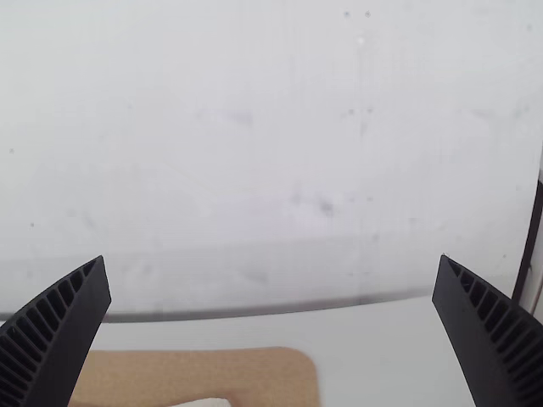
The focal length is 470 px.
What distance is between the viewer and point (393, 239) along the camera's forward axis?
793 mm

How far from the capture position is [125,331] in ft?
1.68

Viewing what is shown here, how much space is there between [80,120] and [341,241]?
1.567 feet

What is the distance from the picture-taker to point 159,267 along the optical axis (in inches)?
31.98

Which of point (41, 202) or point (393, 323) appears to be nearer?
point (393, 323)

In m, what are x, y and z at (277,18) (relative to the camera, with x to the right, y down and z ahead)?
(0.000, -0.272, 0.598)

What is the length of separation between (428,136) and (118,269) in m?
0.58

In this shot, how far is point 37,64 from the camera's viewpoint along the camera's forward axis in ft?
1.99

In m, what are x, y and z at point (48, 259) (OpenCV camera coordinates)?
(-0.440, 0.088, 0.799)

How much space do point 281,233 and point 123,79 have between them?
14.21 inches

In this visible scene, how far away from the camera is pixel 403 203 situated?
756 mm

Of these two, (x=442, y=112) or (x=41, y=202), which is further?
(x=41, y=202)

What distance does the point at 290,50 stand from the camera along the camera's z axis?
2.046 ft

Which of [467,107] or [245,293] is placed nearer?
[467,107]

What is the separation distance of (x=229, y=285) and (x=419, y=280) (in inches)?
14.01

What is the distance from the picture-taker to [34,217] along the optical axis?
0.75 meters

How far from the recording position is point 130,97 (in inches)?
25.54
